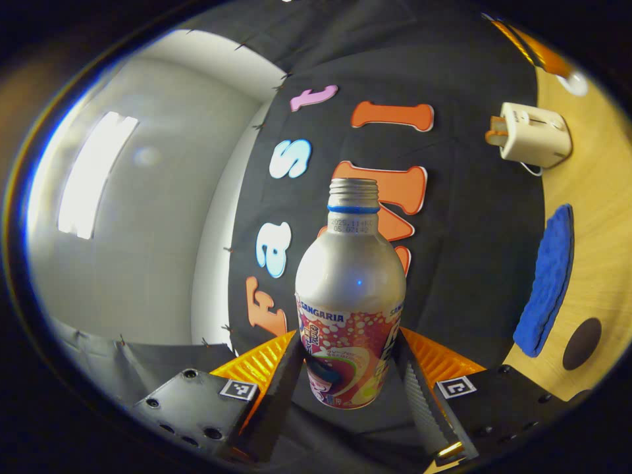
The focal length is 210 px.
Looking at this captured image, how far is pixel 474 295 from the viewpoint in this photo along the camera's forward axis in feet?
1.208

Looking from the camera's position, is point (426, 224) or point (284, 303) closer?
point (426, 224)

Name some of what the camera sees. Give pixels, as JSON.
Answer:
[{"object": "water bottle", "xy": [349, 296]}]

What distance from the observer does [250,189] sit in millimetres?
993

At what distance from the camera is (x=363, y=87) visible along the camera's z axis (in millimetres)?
629

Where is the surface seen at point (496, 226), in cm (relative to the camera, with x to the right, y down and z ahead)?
(43.6, -3.1, 36.6)

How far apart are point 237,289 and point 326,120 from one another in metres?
1.008

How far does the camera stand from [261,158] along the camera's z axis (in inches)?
37.97

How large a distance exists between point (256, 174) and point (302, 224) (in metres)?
0.469

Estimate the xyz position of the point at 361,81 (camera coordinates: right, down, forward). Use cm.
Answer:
(16.2, -75.2, 63.5)

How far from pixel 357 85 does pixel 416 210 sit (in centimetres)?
67.5

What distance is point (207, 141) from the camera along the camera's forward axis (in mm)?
1513

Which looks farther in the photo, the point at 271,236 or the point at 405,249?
the point at 271,236

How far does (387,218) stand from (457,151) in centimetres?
30.4

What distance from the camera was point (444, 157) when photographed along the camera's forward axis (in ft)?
1.516

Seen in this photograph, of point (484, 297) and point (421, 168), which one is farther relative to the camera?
point (421, 168)

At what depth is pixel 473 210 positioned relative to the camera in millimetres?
407

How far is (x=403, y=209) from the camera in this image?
1.659ft
